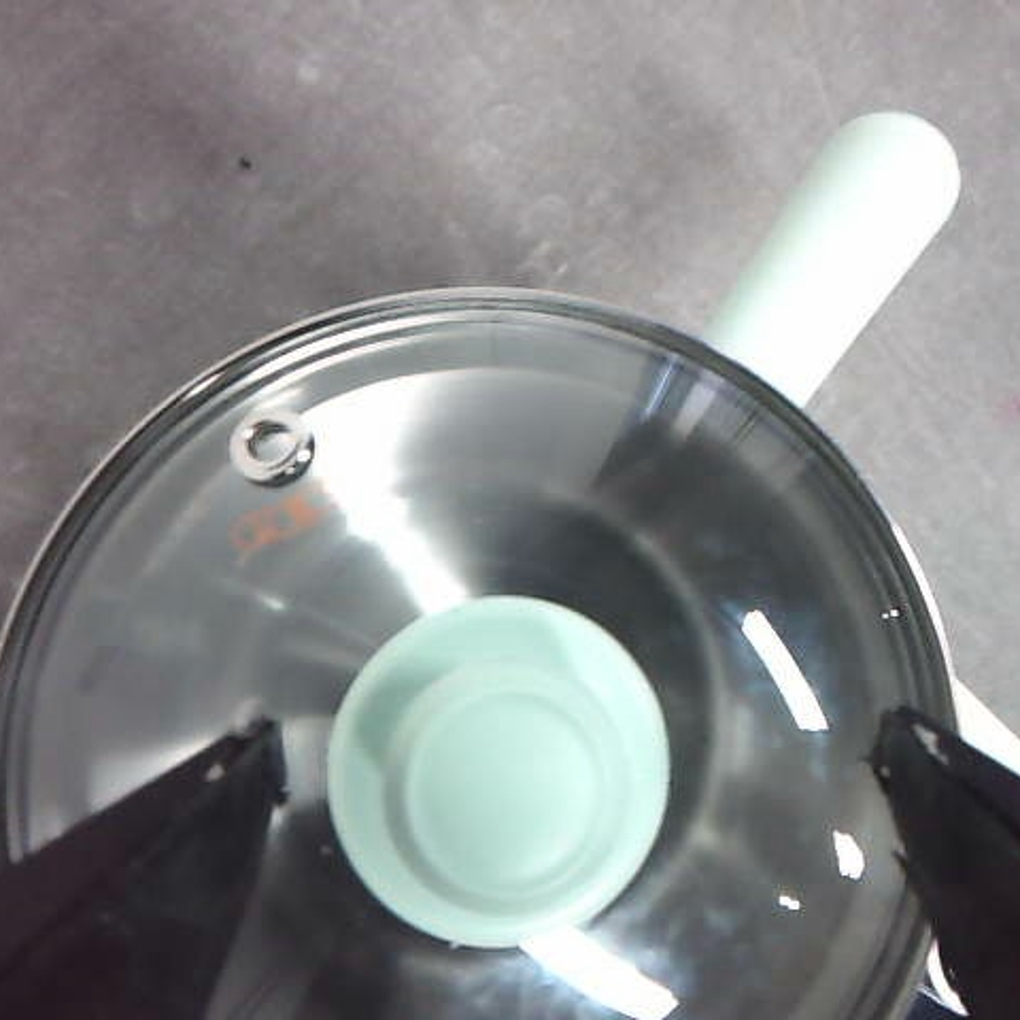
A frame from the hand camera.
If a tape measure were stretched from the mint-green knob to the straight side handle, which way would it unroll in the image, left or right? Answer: right
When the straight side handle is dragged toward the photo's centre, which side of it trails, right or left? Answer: right
